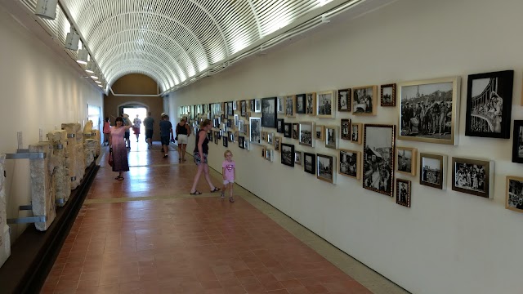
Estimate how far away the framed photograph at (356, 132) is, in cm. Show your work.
Edges: (357, 122), (356, 143)
Physical size: about 29.7 cm
Apparent size = sqrt((357 - 356)^2 + (143 - 122)^2) = 21 px
Focal length: about 410 px
Distance from the camera = focal length * physical size / apparent size = 410 * 29.7 / 21 = 579.9 cm
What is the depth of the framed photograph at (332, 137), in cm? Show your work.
Edges: (332, 125), (331, 148)
Physical size: about 36.3 cm
Apparent size = sqrt((332 - 331)^2 + (148 - 125)^2) = 23 px
Distance from the camera = focal length * physical size / apparent size = 410 * 36.3 / 23 = 647.1 cm
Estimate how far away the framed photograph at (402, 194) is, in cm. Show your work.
Edges: (403, 179), (403, 206)
Physical size: about 32.5 cm
Apparent size = 206 - 179 = 27 px
Distance from the camera = focal length * physical size / apparent size = 410 * 32.5 / 27 = 493.5 cm
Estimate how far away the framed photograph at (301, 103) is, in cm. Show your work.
Edges: (300, 93), (300, 113)
Physical size: about 37.4 cm
Apparent size = 113 - 93 = 20 px
Distance from the camera = focal length * physical size / apparent size = 410 * 37.4 / 20 = 766.7 cm
